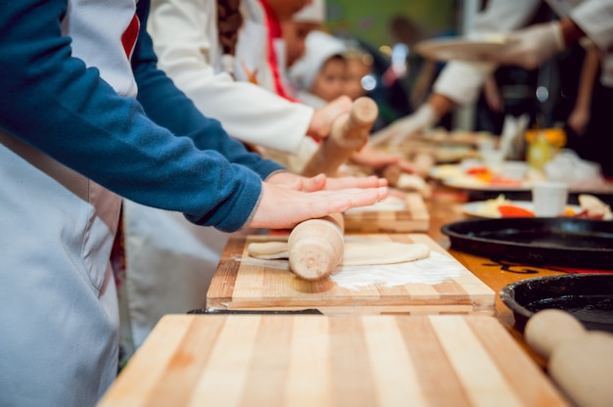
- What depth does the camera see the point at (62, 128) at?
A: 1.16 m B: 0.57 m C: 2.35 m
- A
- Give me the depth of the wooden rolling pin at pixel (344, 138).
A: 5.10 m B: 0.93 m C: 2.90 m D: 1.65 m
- D
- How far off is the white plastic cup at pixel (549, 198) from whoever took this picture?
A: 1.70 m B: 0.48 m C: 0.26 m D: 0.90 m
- A
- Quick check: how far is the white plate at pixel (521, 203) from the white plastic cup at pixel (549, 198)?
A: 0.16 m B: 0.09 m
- A
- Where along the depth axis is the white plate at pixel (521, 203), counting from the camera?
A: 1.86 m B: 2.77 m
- A
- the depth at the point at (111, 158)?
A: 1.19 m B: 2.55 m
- A
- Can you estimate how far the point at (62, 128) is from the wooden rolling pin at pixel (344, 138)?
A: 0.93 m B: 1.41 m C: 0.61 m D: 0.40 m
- C
